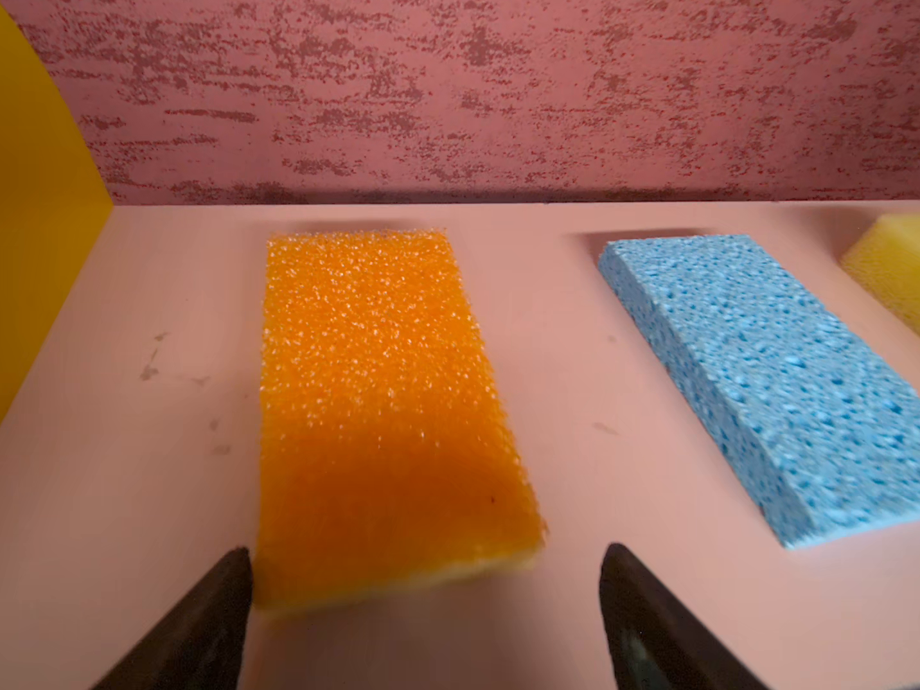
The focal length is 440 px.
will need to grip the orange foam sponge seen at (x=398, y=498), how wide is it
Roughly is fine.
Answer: A gripper closing on the orange foam sponge seen at (x=398, y=498) needs an opening of about 66 mm.
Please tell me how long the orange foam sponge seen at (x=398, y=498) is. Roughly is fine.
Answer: The object referred to as the orange foam sponge seen at (x=398, y=498) is roughly 112 mm long.
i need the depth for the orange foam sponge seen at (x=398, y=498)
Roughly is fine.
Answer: Along the camera's viewing axis, the orange foam sponge seen at (x=398, y=498) is 105 mm out.
